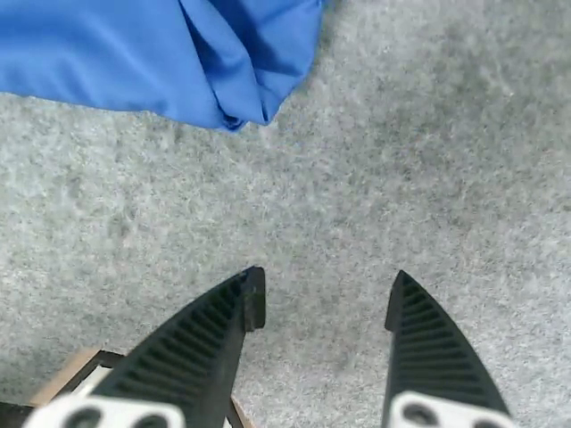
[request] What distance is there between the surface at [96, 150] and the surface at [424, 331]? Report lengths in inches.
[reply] Approx. 6.1 in.
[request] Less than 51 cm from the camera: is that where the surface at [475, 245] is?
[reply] Yep.
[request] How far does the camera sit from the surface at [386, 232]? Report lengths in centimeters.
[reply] Approx. 20.1 cm.
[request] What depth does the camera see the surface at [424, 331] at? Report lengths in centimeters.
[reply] Approx. 10.0 cm.
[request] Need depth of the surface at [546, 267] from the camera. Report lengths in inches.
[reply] Approx. 8.3 in.
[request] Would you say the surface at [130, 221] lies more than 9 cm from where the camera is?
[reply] Yep.
